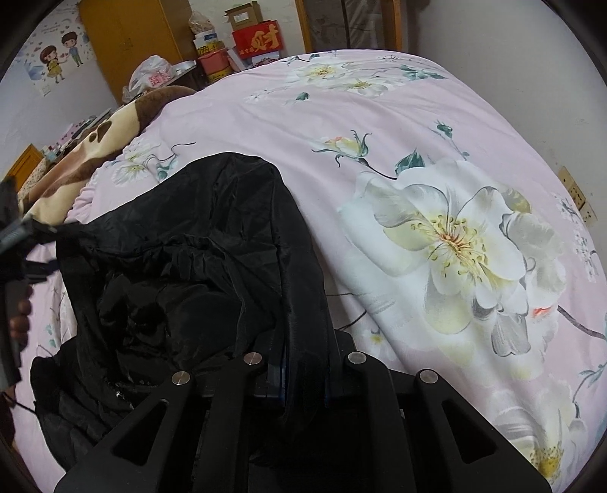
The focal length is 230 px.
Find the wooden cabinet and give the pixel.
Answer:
(129, 38)

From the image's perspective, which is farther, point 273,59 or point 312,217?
point 273,59

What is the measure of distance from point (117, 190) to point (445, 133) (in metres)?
0.530

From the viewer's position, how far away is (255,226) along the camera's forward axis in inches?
6.53

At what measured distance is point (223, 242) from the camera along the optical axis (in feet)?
0.539

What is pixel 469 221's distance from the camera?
0.154 metres

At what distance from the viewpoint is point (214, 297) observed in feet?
0.503

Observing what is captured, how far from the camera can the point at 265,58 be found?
5.002ft

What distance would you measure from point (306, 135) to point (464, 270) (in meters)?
0.254

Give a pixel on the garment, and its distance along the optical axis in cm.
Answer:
[197,266], 16.6 cm

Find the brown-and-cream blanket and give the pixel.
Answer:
(99, 144)

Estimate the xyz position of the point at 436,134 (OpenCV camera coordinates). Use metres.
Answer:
(0.158, -0.143, 0.215)

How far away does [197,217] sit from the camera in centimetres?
19.0

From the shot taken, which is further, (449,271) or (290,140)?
(290,140)

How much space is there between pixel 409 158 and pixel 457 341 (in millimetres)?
185

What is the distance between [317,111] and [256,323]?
0.337m

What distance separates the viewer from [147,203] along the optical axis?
201mm

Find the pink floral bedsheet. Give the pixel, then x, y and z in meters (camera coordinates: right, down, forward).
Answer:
[379,125], at (0.101, -0.168, 0.259)

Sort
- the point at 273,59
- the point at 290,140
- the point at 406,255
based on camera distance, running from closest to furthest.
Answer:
the point at 406,255, the point at 290,140, the point at 273,59

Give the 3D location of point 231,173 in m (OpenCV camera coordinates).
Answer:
(-0.063, -0.073, 0.193)

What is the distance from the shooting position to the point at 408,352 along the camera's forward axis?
0.432 ft

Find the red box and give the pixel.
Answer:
[258,40]
